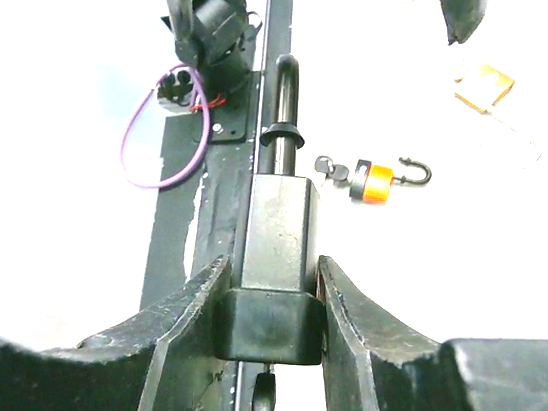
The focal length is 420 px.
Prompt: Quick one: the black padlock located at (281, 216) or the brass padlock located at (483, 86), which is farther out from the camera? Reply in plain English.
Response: Probably the brass padlock.

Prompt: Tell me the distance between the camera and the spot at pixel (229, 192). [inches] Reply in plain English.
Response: It's about 20.1 inches away.

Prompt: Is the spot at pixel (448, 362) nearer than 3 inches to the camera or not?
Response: Yes.

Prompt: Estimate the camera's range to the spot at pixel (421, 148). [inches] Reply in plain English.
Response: About 19.2 inches from the camera.

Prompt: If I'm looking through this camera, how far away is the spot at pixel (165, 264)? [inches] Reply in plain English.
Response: Approximately 19.1 inches.

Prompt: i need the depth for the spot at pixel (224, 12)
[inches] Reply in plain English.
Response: I'd say 18.2 inches.

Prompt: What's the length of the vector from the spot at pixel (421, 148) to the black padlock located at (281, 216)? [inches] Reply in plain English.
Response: Around 16.1 inches.

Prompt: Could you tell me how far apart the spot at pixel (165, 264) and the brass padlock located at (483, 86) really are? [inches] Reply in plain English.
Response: Somewhere around 16.8 inches.

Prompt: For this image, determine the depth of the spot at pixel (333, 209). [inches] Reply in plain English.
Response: Maybe 18.8 inches.

